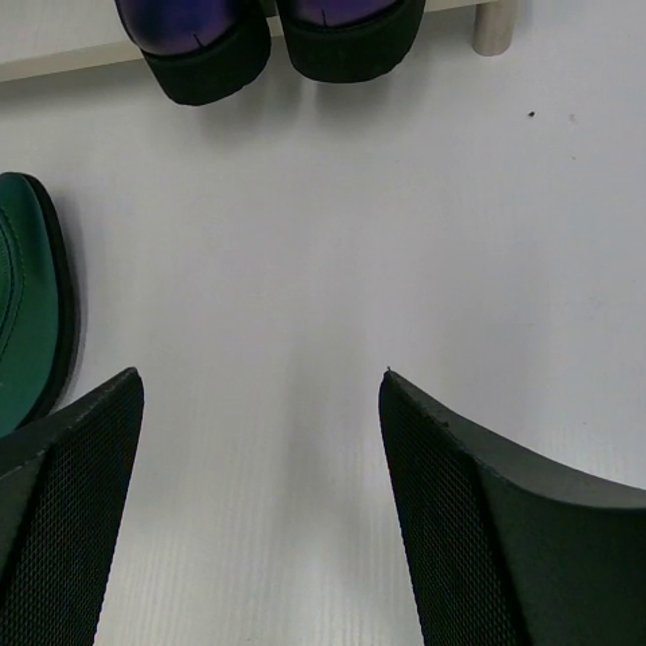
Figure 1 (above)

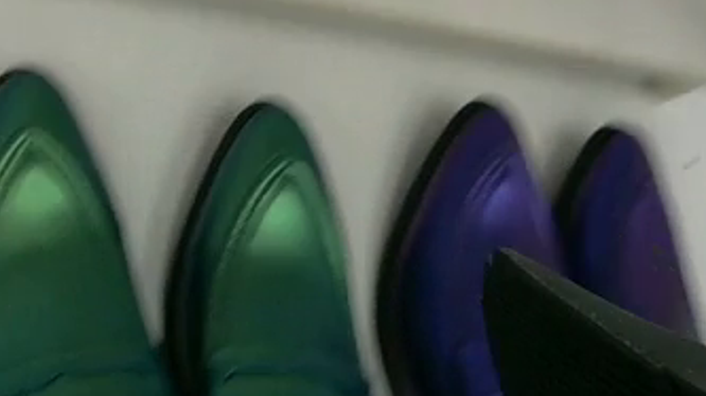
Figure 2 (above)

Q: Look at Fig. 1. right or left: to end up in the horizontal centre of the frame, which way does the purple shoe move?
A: right
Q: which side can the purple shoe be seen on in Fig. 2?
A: right
